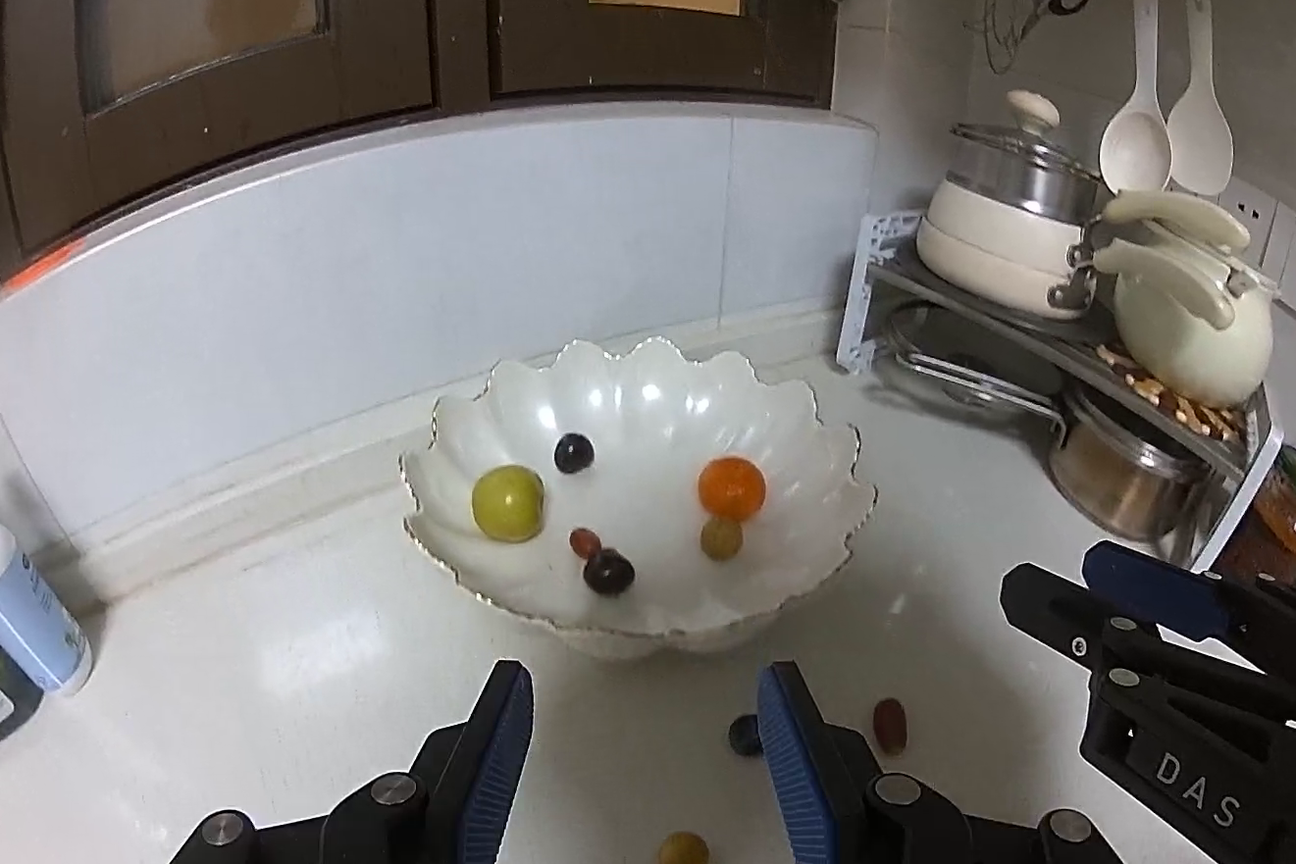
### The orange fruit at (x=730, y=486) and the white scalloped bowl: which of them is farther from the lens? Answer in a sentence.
Given the orange fruit at (x=730, y=486) and the white scalloped bowl, the farther one from the lens is the white scalloped bowl.

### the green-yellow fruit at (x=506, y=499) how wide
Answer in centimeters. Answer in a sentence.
The real width of the green-yellow fruit at (x=506, y=499) is roughly 4.4 cm.

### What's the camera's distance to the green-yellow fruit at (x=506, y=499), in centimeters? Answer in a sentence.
From the viewpoint of this photo, the green-yellow fruit at (x=506, y=499) is 35.7 cm away.

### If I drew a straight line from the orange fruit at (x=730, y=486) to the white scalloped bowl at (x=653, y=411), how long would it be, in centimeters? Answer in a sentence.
A straight line from the orange fruit at (x=730, y=486) to the white scalloped bowl at (x=653, y=411) would be 11.3 cm long.

